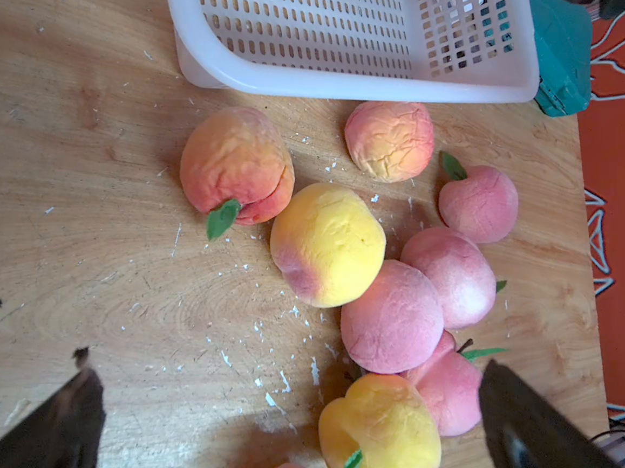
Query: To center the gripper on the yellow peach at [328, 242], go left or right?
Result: Right.
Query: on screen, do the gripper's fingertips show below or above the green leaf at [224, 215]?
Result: Below.
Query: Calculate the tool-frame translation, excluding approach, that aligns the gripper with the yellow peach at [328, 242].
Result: Right by 3.2 centimeters, down by 4.6 centimeters.
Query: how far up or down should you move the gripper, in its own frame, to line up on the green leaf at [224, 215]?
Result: Down by 2.8 centimeters.
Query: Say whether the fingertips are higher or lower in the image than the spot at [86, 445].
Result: Higher.
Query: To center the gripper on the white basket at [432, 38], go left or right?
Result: Right.
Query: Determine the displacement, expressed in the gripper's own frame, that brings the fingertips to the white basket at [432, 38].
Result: Right by 17.0 centimeters, up by 4.0 centimeters, forward by 35.9 centimeters.
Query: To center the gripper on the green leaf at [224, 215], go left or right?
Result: Left.
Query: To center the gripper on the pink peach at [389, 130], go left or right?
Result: Right.
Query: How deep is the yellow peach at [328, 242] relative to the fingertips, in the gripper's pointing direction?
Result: 12.4 centimeters.
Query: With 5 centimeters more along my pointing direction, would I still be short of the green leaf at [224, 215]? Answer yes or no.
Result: Yes.
